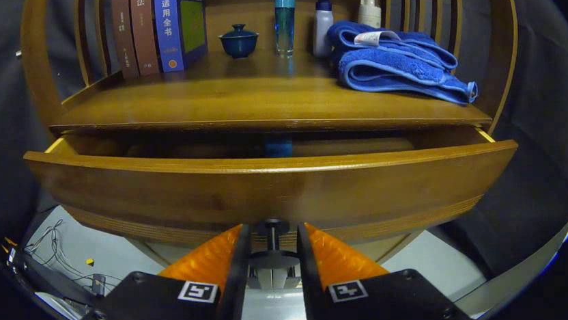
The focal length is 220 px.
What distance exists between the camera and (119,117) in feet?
0.542

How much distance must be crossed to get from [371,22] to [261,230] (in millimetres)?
412

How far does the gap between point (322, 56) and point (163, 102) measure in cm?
29.2

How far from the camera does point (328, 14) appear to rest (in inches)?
11.74

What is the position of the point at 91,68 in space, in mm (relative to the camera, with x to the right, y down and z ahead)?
(-287, -145, 211)

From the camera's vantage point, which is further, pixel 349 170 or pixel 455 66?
pixel 455 66

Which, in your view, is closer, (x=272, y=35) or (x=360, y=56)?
(x=360, y=56)

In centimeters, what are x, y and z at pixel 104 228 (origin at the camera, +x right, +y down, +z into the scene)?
(-16.8, 8.2, 15.2)

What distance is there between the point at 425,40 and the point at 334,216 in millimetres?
264

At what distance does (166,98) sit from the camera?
20.1 cm

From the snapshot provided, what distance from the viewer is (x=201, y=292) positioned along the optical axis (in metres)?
0.067

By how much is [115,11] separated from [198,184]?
361 mm

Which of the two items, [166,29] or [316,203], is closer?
[316,203]

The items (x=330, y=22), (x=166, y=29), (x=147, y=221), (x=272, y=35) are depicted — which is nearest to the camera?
(x=147, y=221)

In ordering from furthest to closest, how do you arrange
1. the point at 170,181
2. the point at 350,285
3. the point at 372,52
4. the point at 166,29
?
the point at 166,29, the point at 372,52, the point at 170,181, the point at 350,285

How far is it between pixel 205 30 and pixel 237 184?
17.47 inches

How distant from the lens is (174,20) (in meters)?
0.239

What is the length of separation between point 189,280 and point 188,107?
16.1cm

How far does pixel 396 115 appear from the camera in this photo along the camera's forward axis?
17.3cm

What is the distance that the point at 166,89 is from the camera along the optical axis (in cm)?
22.6

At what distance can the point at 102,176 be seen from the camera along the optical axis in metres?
0.119

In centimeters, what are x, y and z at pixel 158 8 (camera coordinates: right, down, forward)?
(-18.7, -25.3, 21.7)

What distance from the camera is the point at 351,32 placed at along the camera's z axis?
0.202m
